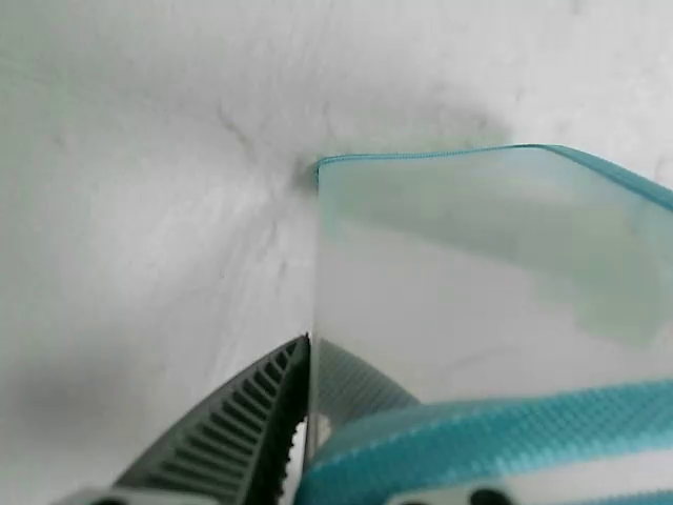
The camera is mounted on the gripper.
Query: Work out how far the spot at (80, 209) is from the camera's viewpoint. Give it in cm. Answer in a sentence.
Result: Relative to the camera, the spot at (80, 209) sits at a depth of 26 cm.
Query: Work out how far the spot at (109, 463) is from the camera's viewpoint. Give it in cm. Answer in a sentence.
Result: Relative to the camera, the spot at (109, 463) sits at a depth of 27 cm.
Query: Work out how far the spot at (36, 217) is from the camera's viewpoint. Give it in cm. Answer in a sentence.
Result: Relative to the camera, the spot at (36, 217) sits at a depth of 26 cm.
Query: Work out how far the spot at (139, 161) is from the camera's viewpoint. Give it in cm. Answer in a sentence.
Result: Relative to the camera, the spot at (139, 161) sits at a depth of 26 cm.
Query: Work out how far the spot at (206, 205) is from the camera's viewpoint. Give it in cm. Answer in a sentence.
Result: Relative to the camera, the spot at (206, 205) sits at a depth of 26 cm.
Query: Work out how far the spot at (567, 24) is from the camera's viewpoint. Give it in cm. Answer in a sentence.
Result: Relative to the camera, the spot at (567, 24) sits at a depth of 25 cm.
